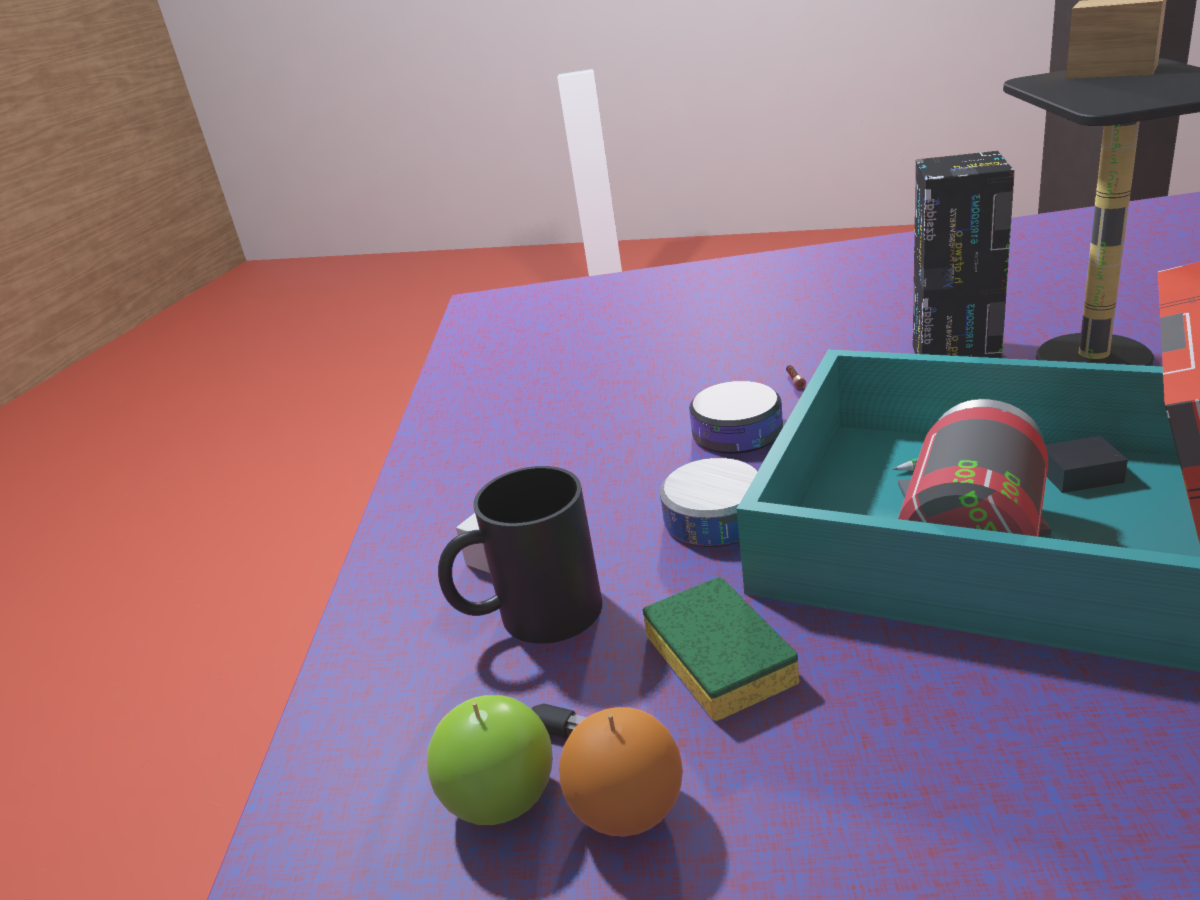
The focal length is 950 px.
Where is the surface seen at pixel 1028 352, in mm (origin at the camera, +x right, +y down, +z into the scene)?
(429, -98, 950)

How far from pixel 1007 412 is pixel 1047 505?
0.320ft

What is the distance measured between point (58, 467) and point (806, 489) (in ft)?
10.023

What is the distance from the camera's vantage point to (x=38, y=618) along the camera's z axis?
2.376 meters

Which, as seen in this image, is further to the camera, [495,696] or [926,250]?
[926,250]

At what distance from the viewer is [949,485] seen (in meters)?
0.610

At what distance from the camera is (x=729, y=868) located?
1.636 ft

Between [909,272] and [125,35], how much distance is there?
426.8 cm

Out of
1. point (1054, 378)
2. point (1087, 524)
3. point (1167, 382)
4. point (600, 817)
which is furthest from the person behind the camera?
point (1054, 378)

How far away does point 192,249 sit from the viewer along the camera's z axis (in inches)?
183.00

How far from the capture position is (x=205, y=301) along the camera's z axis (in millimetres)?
4495

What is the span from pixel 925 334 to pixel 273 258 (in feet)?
15.137

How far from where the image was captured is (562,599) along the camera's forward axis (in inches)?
25.95

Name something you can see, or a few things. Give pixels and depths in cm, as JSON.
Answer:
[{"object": "block", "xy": [1085, 464], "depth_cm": 72.7}, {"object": "can", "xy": [705, 501], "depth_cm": 73.9}]

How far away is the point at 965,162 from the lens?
2.855 ft

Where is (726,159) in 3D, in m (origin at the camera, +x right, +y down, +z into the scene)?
(0.540, -1.239, 4.053)

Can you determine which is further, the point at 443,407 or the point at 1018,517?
the point at 443,407

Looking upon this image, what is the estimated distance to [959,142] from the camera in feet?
12.349
